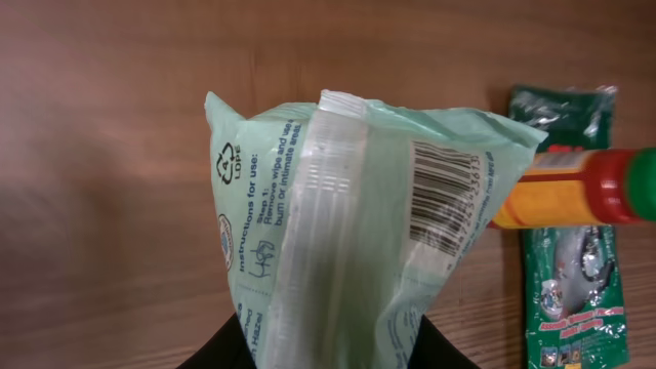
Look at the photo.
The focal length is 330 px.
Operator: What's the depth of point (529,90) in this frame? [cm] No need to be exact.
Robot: ~33 cm.
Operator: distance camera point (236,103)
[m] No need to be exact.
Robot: ~0.26 m.
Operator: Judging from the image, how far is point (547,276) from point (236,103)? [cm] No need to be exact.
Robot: ~32 cm.
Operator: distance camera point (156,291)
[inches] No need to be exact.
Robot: ~9 in.
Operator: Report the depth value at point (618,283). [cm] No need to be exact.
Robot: ~34 cm.
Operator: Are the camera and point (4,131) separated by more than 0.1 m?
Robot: Yes.
